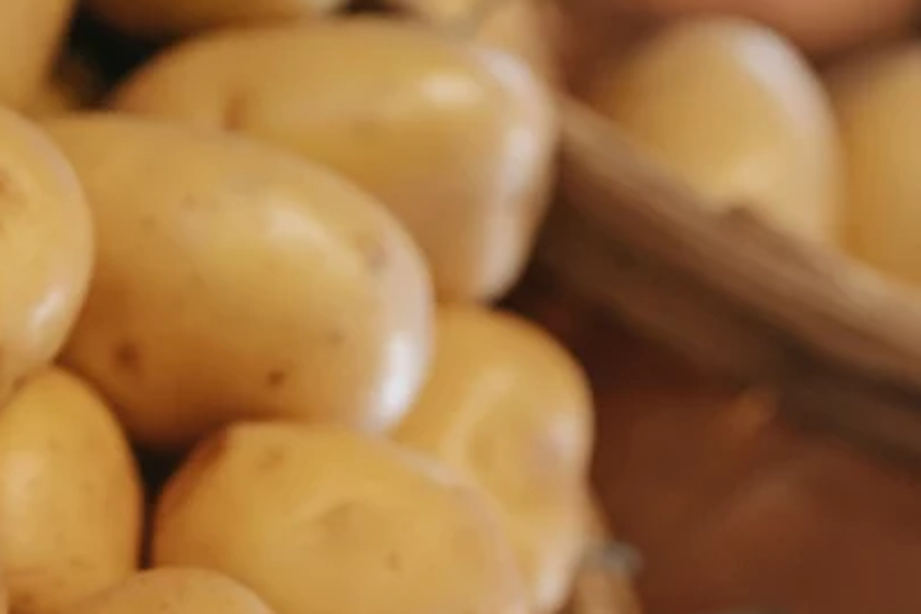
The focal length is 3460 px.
Depth to the potato at x=388, y=129, please. -> 799 millimetres
quick q: the point at x=770, y=498 farther from cam than the point at x=324, y=512? -> Yes
If I'm looking through this camera, how far away is the point at x=672, y=468? -> 892 millimetres
